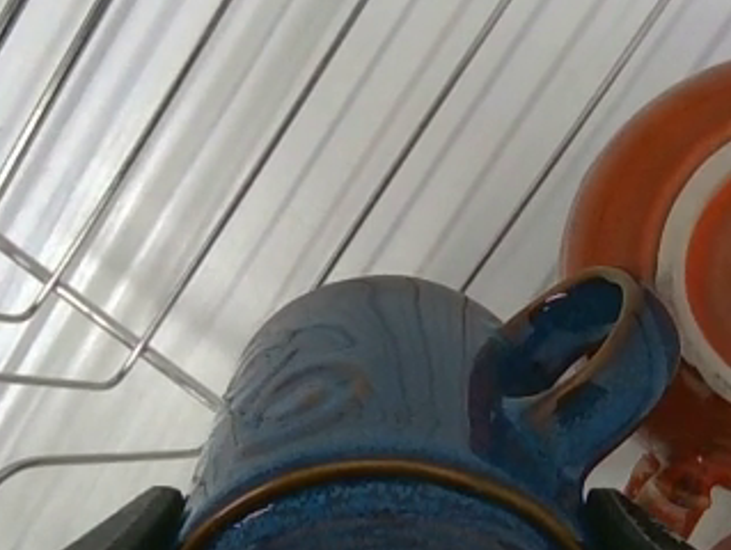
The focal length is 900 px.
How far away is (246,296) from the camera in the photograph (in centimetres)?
25.4

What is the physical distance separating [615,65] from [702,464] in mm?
119

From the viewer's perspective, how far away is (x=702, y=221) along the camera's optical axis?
0.480ft

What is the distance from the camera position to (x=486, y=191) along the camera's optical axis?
0.240 meters

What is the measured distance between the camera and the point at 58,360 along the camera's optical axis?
26.7 centimetres

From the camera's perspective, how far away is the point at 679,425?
0.152 metres

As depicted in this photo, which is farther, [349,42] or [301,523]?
[349,42]

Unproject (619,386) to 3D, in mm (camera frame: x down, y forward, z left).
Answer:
(16, 125, -36)

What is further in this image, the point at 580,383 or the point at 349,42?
the point at 349,42

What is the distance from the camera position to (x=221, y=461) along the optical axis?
0.119 m

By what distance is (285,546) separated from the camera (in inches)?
3.97

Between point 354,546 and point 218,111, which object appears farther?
point 218,111

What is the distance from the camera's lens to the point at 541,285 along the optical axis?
235 millimetres

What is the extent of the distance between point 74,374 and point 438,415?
0.584 ft

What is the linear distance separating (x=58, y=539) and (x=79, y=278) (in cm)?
7.8

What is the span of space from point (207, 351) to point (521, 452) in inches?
6.10

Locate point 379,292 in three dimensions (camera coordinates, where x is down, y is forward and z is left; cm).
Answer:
(0.3, 15.1, -0.2)

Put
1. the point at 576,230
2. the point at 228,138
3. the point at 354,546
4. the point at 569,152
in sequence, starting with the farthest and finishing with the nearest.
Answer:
the point at 228,138
the point at 569,152
the point at 576,230
the point at 354,546

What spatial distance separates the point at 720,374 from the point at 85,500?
0.190 metres

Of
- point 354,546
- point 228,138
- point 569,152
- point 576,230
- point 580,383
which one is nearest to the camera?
point 354,546

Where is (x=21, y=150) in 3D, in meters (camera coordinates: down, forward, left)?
(-0.036, 0.272, 0.100)

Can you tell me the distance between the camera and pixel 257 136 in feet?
0.837

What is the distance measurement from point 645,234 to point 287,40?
0.135 metres
